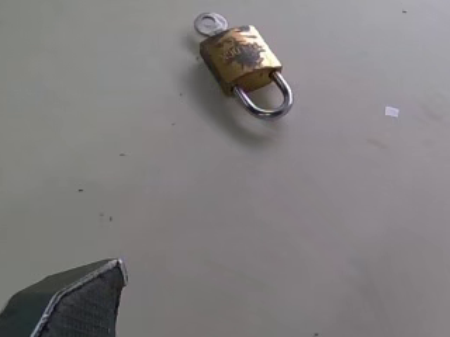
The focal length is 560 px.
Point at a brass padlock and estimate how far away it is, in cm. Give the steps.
Location: (238, 56)
Opposite edges: (218, 80), (267, 48)
Apparent span = sqrt((267 - 218)^2 + (80 - 48)^2) = 59 px
Real span: about 2.1 cm
Depth = focal length * real span / apparent span = 560 * 2.1 / 59 = 19.9 cm
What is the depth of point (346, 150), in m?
0.19
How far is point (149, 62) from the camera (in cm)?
19.8
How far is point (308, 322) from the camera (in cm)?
15.4
